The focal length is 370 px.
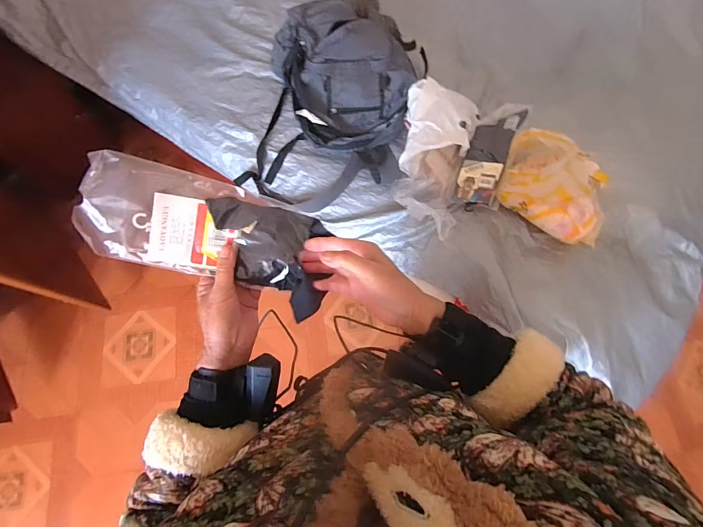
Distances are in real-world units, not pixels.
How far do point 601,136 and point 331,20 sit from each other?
0.699 meters

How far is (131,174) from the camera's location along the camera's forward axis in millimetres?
375

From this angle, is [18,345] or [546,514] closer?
[546,514]

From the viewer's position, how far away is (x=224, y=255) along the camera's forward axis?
410mm

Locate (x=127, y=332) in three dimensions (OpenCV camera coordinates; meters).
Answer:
(-0.824, 0.254, 1.329)

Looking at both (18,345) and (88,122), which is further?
(88,122)

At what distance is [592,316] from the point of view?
76.3cm

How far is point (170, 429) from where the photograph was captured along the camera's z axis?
367 millimetres

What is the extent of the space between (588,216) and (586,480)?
64.7 cm

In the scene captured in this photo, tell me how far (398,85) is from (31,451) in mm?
1616

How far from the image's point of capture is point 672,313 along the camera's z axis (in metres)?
0.805

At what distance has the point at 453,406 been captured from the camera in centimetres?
32.7

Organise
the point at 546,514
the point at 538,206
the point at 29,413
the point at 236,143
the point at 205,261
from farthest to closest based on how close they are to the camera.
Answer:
the point at 29,413 > the point at 236,143 > the point at 538,206 > the point at 205,261 > the point at 546,514

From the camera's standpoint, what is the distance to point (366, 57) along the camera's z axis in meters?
0.830

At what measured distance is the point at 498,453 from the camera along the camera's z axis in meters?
0.236

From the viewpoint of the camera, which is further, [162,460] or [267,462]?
[162,460]

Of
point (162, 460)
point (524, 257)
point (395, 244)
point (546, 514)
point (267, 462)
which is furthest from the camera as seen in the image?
point (395, 244)

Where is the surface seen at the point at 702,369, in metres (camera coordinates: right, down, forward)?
(1.301, 0.390, 1.388)

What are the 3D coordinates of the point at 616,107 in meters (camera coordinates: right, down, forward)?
(0.666, -0.393, 0.929)

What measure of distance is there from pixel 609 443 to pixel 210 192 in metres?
0.432

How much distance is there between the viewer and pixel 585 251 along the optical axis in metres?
0.797

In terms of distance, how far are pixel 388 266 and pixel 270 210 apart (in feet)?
0.500

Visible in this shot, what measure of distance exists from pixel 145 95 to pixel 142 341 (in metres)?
0.848
